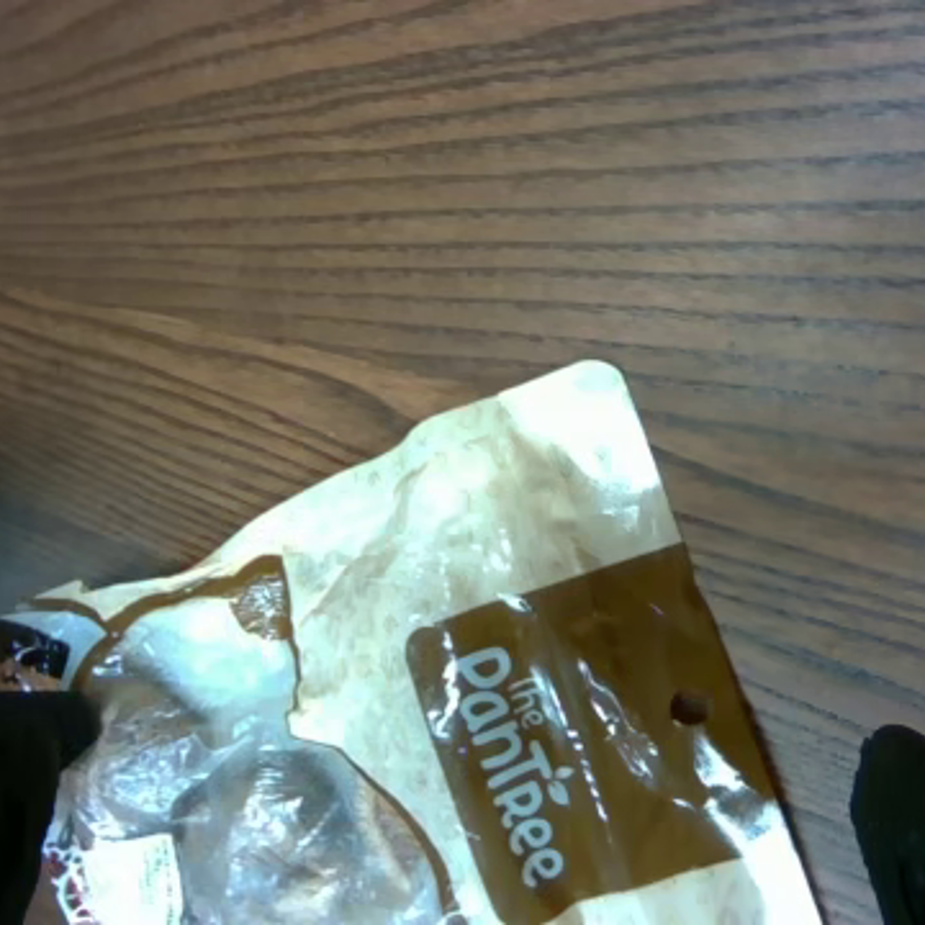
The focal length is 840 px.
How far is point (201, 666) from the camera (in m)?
0.23
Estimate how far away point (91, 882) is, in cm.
24.2
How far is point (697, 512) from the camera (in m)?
0.17
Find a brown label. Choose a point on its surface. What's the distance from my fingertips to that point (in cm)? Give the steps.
Where the fingertips would meet: pixel (458, 765), depth ≈ 9.5 cm
Brown label: pixel (584, 707), depth ≈ 18.6 cm
Forward = object depth − fingertip depth = 18.6 − 9.5 = 9.1 cm
Right of the fingertips ≈ 2.8 cm
Down from the fingertips ≈ 2.1 cm
Distance = √(forward² + right² + down²) = √(9.1² + 2.8² + 2.1²) = 9.7 cm
